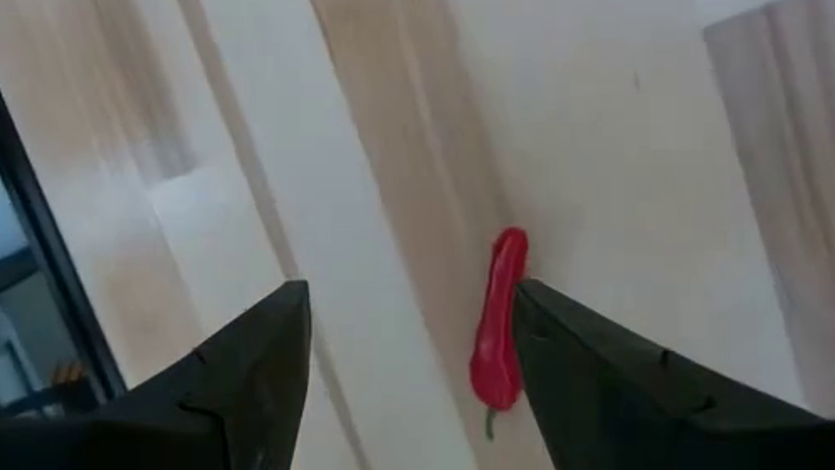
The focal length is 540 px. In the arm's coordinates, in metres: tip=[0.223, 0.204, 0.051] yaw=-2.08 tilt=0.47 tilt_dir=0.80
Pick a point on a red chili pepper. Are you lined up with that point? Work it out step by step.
Red chili pepper: at (494, 361)
Spot straight below the gripper: (483, 237)
Gap right in the picture ~ 0.006 m
Gap up in the picture ~ -0.036 m
Picture right, in the arm's axes = (cos(yaw), sin(yaw)) = (cos(-2.08), sin(-2.08)) = (-0.487, -0.873)
Picture up, in the arm's axes = (-sin(yaw), cos(yaw)) = (0.873, -0.487)
Move = gap right * picture right + gap up * picture up = 0.006 * (-0.487, -0.873) + (-0.036) * (0.873, -0.487) = (-0.034, 0.012) m
Goal = tip + move = (0.223, 0.204) + (-0.034, 0.012) = (0.189, 0.216) m
Distance to move = sqrt((-0.034)**2 + 0.012**2) = 0.036 m
Lined up (within 0.02 m)? 0.036 >= 0.02, so no
